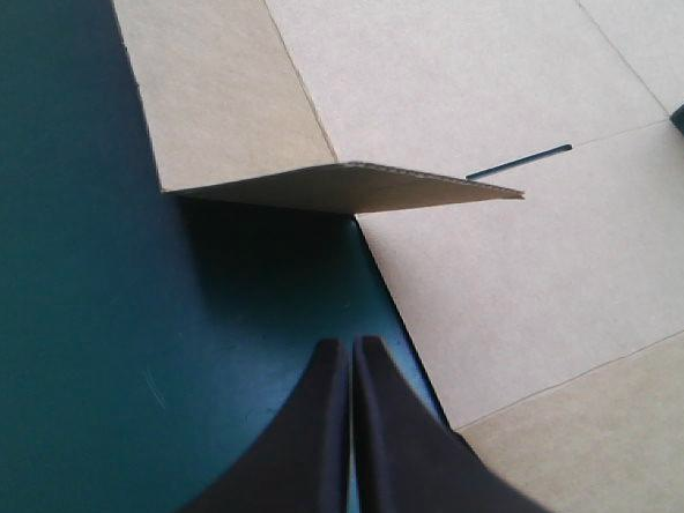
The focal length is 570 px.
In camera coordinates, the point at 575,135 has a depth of 29.7 centimetres.
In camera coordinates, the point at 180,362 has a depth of 24.1 centimetres.
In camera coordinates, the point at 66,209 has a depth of 26.8 centimetres.
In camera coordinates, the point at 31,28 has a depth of 31.3 centimetres.
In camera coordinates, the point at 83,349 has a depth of 24.2 centimetres.
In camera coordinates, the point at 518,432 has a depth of 23.3 centimetres.
